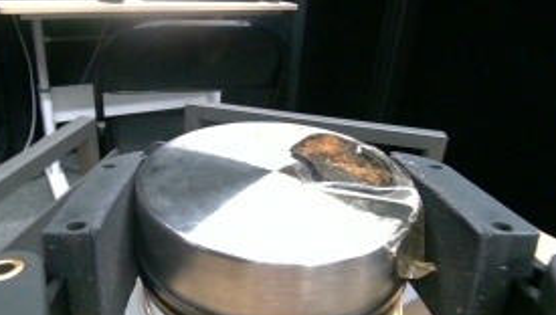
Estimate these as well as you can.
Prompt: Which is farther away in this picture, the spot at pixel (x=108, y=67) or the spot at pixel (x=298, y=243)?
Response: spot at pixel (x=108, y=67)

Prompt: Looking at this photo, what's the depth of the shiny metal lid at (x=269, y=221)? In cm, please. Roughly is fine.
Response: 8

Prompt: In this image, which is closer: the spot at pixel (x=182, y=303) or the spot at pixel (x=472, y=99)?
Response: spot at pixel (x=182, y=303)

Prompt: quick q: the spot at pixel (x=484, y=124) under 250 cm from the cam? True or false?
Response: True

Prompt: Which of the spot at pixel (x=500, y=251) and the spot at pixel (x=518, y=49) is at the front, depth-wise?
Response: spot at pixel (x=500, y=251)

